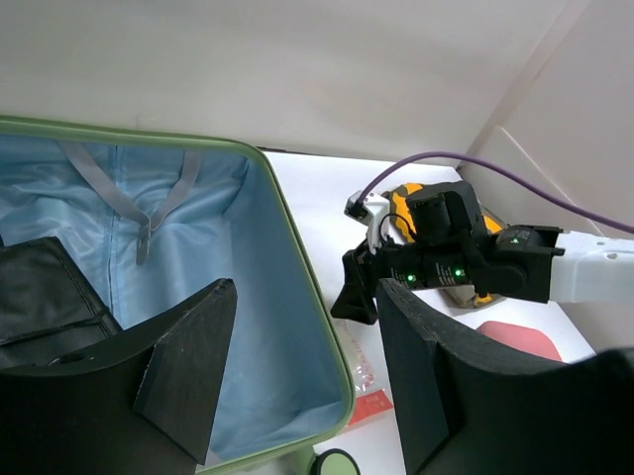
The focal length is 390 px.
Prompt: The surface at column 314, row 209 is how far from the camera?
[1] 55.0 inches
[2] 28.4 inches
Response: 2

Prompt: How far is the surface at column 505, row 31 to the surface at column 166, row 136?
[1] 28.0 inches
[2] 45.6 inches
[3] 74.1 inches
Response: 1

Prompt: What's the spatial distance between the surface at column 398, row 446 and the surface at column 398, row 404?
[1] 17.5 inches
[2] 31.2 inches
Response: 1

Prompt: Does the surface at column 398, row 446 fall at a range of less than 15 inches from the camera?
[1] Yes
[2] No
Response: 2

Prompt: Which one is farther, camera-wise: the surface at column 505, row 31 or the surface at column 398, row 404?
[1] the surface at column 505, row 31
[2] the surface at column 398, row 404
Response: 1

